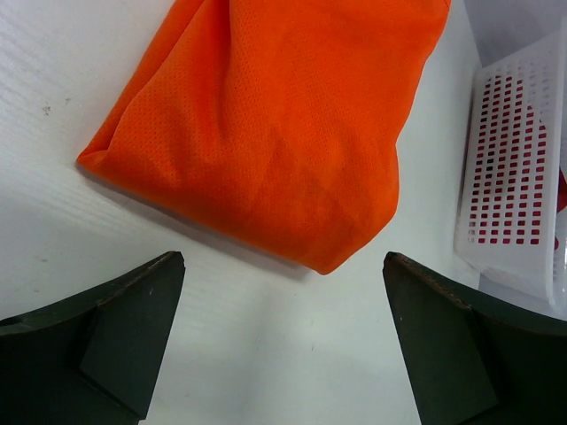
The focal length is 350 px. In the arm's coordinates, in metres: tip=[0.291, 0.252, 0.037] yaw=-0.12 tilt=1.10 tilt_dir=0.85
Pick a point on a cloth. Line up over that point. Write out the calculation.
Cloth: pixel (257, 119)
Spot straight below the gripper: (227, 252)
Offset right in the image ≈ -0.019 m, after correcting for the viewing angle (in raw pixels, the point is right of the landing spot)
Offset up in the image ≈ 0.055 m
Image right, in the arm's axes = (cos(yaw), sin(yaw)) = (cos(-0.12), sin(-0.12)) = (0.993, -0.120)
Image up, in the arm's axes = (-sin(yaw), cos(yaw)) = (0.120, 0.993)
Move = offset right · image right + offset up · image up = -0.019 · (0.993, -0.120) + 0.055 · (0.120, 0.993) = (-0.012, 0.057) m
Target = tip + move = (0.291, 0.252) + (-0.012, 0.057) = (0.279, 0.309) m
Length of the move = √((-0.012)² + 0.057²) = 0.058 m
Already lined up (within 0.02 m)? 0.058 ≥ 0.02, so no
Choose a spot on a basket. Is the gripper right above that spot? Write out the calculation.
Basket: pixel (505, 236)
Spot straight below the gripper: (227, 252)
Offset right in the image ≈ 0.351 m
Offset up in the image ≈ -0.016 m, after correcting for the viewing angle (in raw pixels, the point is above the landing spot)
Image right, in the arm's axes = (cos(yaw), sin(yaw)) = (cos(-0.12), sin(-0.12)) = (0.993, -0.120)
Image up, in the arm's axes = (-sin(yaw), cos(yaw)) = (0.120, 0.993)
Move = offset right · image right + offset up · image up = 0.351 · (0.993, -0.120) + (-0.016) · (0.120, 0.993) = (0.347, -0.058) m
Target = tip + move = (0.291, 0.252) + (0.347, -0.058) = (0.638, 0.194) m
Length of the move = √(0.347² + (-0.058)²) = 0.352 m
Lined up (within 0.02 m)? 0.352 ≥ 0.02, so no
